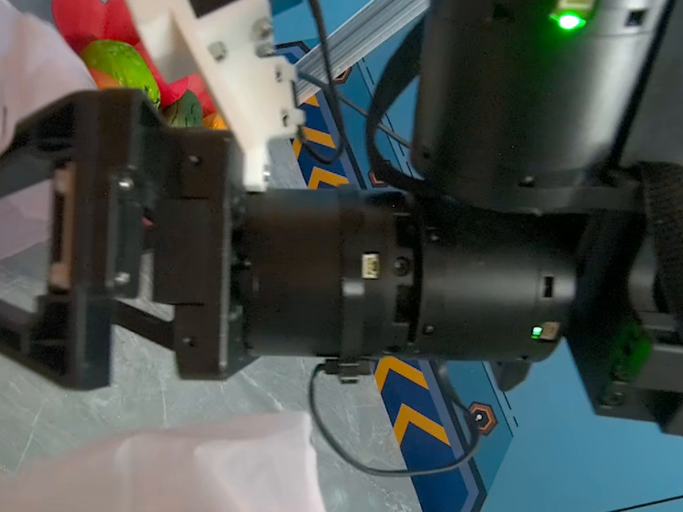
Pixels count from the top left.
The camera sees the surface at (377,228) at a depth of 15.6 cm.
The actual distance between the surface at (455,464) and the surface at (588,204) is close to 65.8 cm.
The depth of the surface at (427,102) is 13.9 cm.
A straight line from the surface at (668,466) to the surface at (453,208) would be 64.8 cm long.
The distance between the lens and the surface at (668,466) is 62.3 cm.
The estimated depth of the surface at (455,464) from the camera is 71.1 cm.
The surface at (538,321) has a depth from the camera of 15.5 cm.
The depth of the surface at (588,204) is 13.5 cm.
